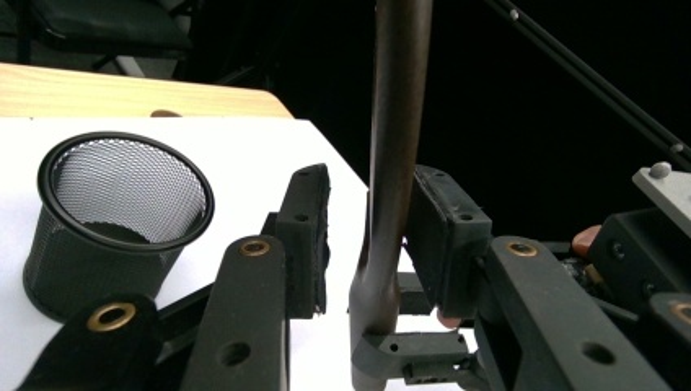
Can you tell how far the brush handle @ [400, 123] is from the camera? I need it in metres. I'd say 0.065 m.
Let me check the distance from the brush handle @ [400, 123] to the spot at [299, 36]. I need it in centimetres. About 143.8 cm, straight-line.
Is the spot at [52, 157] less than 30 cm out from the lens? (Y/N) Y
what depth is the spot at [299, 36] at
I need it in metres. The depth is 1.358 m.
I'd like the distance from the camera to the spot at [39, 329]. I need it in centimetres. I'd estimate 21.3 cm.
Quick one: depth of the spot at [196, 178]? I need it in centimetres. Approximately 23.8 cm.
